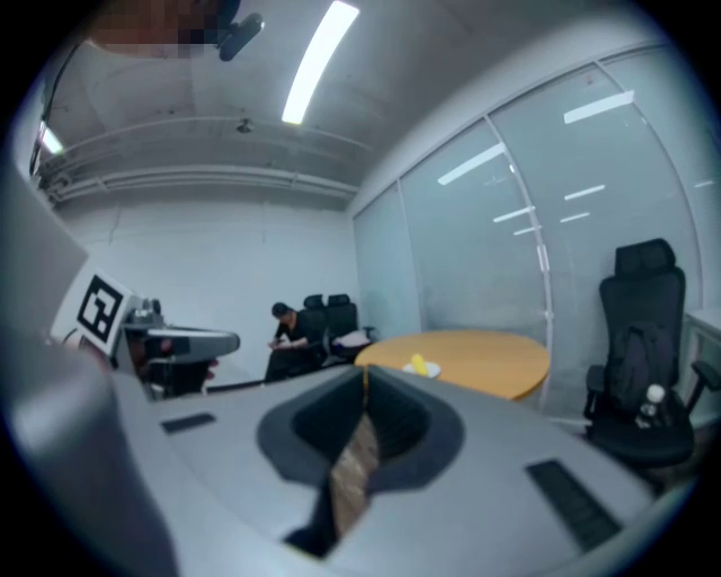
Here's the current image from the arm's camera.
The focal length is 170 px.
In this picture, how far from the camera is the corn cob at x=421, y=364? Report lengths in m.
0.646 m.
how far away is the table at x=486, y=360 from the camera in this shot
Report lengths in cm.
63.6 cm.
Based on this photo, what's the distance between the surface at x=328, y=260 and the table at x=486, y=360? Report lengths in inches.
95.1 in.
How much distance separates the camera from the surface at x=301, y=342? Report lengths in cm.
159.3 cm.
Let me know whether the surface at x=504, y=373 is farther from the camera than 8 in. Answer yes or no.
Yes.
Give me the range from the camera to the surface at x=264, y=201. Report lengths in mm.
2268 mm.
